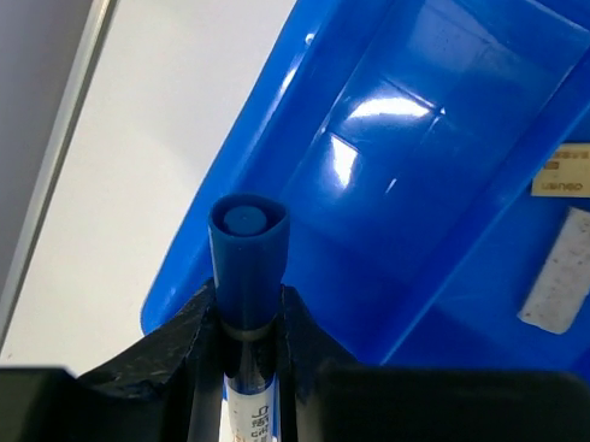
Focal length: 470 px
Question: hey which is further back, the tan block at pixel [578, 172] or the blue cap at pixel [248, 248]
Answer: the tan block

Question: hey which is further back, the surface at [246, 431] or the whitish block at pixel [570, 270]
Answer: the whitish block at pixel [570, 270]

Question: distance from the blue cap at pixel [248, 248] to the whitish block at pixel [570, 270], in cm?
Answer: 16.9 cm

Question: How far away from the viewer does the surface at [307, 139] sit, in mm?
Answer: 230 mm

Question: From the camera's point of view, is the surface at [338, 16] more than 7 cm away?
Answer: yes

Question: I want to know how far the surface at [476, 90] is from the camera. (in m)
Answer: 0.210 m

